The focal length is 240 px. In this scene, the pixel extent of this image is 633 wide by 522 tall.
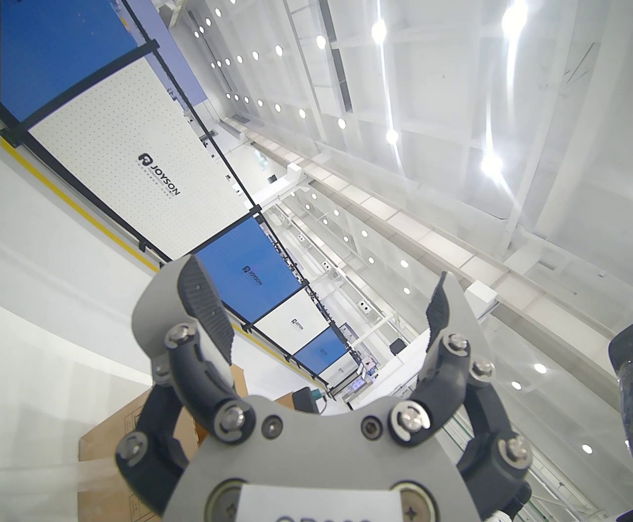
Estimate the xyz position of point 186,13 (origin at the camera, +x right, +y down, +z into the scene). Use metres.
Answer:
(-8.062, -14.582, 12.628)

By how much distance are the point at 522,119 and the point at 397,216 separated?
16.367 ft

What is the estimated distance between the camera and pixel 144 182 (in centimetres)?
189.5

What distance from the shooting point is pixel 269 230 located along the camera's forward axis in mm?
2786

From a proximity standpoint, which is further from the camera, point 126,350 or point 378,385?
point 378,385

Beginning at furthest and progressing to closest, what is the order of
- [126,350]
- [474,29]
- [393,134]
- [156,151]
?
[393,134], [474,29], [156,151], [126,350]

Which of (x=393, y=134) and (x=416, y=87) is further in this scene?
(x=393, y=134)

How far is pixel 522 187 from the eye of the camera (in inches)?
258.65

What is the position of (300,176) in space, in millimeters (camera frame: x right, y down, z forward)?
(-1255, -4849, 13559)

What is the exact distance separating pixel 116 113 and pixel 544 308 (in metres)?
9.44

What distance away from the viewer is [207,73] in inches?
583.12

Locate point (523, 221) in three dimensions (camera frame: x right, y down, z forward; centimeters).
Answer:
(633.0, -123.1, 718.4)

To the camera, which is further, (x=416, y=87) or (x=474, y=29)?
(x=416, y=87)

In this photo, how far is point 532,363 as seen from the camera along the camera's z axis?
24.391ft

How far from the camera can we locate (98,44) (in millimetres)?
1314

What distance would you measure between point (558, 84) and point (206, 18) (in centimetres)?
1801.4

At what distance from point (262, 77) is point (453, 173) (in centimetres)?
1200.8

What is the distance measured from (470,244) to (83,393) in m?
9.61

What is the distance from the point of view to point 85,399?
411mm

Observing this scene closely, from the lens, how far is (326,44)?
897.9 cm

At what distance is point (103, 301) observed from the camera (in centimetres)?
139.7

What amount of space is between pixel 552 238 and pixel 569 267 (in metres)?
1.04

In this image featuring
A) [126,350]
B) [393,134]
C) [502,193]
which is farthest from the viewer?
[393,134]
